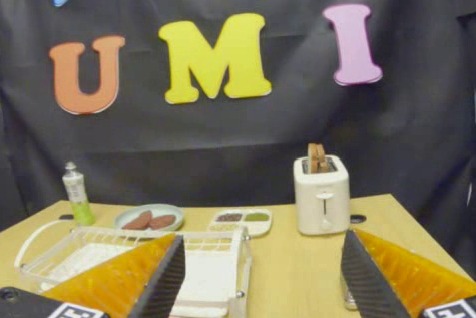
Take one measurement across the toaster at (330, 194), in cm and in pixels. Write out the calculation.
Actual size ≈ 11.6 cm
Edges: (295, 196), (349, 193)
Size in pixels = √((349 - 295)² + (196 - 193)²) = 54 px
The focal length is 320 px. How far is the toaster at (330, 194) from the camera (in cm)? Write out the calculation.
Distance = focal length × actual size / size in pixels = 320 × 11.6 / 54 = 68.7 cm
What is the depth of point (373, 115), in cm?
96.7
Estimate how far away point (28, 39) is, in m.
0.947
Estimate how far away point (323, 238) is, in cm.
64.0
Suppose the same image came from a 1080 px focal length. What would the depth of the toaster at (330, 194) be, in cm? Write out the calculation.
Distance = focal length × actual size / size in pixels = 1080 × 11.6 / 54 = 232.0 cm
